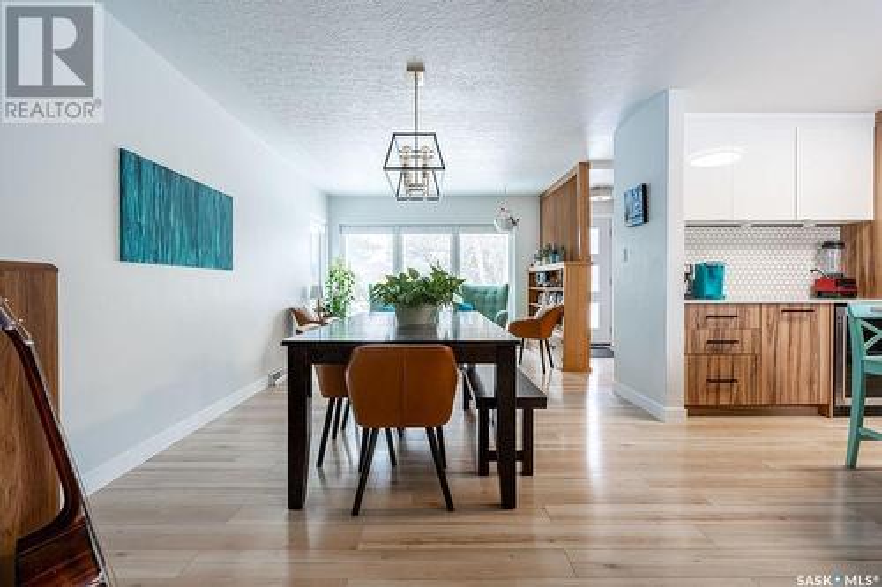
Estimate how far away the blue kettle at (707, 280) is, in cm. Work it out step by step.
Edges: (709, 261), (709, 299)
Physical span ≈ 29.9 cm
Apparent span = 299 - 261 = 38 px
Focal length ≈ 570 px
Depth = focal length * physical span / apparent span = 570 * 29.9 / 38 = 448.5 cm
